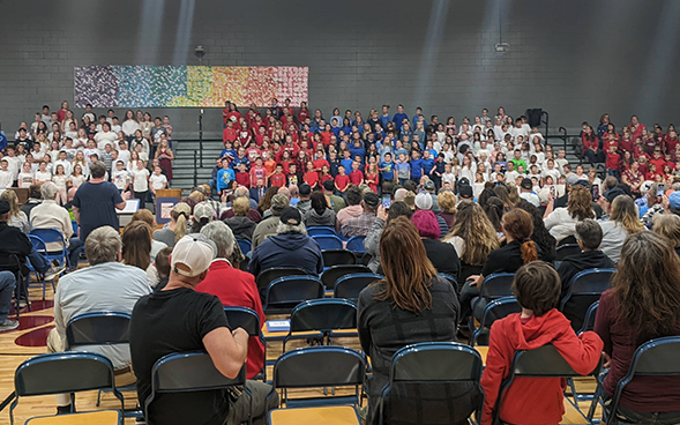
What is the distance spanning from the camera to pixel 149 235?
4.50 meters

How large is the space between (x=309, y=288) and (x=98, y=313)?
5.02 ft

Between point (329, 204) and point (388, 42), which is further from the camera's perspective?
point (388, 42)

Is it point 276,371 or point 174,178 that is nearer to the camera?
point 276,371

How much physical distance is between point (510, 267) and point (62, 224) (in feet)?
17.2

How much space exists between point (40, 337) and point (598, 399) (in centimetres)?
456

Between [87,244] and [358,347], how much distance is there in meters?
2.30

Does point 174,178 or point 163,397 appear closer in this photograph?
point 163,397

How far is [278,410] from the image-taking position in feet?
9.42

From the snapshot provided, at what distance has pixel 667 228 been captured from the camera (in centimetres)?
449

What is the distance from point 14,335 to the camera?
5697 mm

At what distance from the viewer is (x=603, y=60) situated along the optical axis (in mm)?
18123

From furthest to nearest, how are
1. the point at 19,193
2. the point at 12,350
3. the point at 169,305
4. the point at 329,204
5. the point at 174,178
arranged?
1. the point at 174,178
2. the point at 19,193
3. the point at 329,204
4. the point at 12,350
5. the point at 169,305

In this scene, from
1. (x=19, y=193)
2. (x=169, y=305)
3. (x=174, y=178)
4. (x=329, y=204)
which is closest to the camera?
(x=169, y=305)

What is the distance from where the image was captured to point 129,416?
3.17 metres

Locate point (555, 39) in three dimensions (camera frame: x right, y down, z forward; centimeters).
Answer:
(595, -475, 1802)

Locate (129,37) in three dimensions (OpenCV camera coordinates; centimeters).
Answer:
(-543, -452, 1671)

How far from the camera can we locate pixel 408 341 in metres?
2.84

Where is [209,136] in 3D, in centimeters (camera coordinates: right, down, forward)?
(-346, -200, 1710)

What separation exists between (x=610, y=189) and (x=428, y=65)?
32.7 ft

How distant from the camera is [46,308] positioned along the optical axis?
677 centimetres

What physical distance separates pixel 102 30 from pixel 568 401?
53.7 feet

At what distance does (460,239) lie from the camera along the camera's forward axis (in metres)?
5.18
